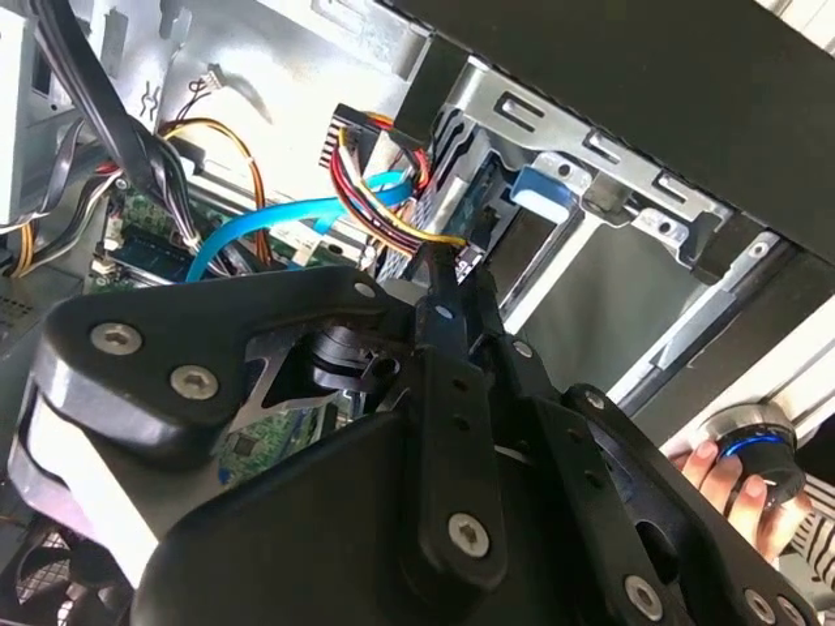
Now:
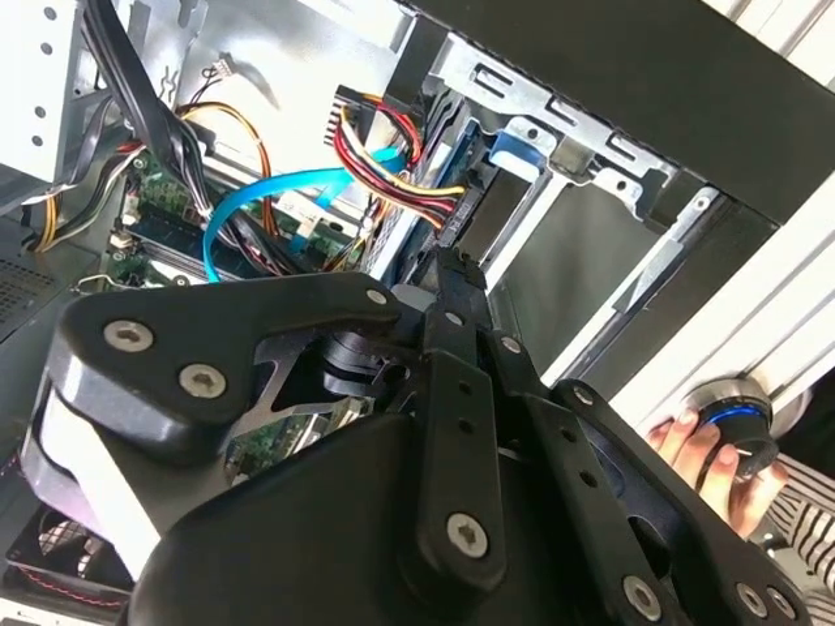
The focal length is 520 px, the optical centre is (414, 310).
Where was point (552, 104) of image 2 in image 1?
[590, 140]
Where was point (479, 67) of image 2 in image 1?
[505, 96]
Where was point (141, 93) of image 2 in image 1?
[110, 114]
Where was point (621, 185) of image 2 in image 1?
[664, 227]
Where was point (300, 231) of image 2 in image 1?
[297, 258]
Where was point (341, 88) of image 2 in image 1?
[340, 107]
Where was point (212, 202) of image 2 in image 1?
[198, 231]
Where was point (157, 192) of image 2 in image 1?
[142, 213]
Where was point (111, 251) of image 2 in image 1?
[94, 275]
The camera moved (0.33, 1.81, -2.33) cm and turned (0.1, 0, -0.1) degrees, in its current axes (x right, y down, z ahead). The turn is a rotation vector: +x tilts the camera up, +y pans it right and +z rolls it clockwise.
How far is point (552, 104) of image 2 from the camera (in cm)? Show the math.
Match in image 1: (590, 140)
Lens distortion: small
Without the rotation = (590, 140) rotated by (-0.1, 0, 0.1) degrees = (590, 141)
Parallax in x = 590 - 552 = 38 px
Pixels from centre = 590 - 414 = 176 px
Depth = (focal length * move right - pixels from centre * move ahead) / parallax = (520 * 0.33 - 176 * (-2.33)) / 38 = (171.6 - (-410.08)) / 38 = 581.68 / 38 = 15.3 cm
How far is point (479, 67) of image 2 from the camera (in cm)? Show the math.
Match in image 1: (505, 96)
Lens distortion: small
Without the rotation = (505, 96) rotated by (-0.1, 0, 0.1) degrees = (505, 97)
Parallax in y = 97 - 67 = 30 px
Pixels from centre = 97 - 310 = -213 px
Depth = (focal length * move down - pixels from centre * move ahead) / parallax = (520 * 1.81 - (-213) * (-2.33)) / 30 = (941.2 - 496.29) / 30 = 444.91 / 30 = 14.8 cm
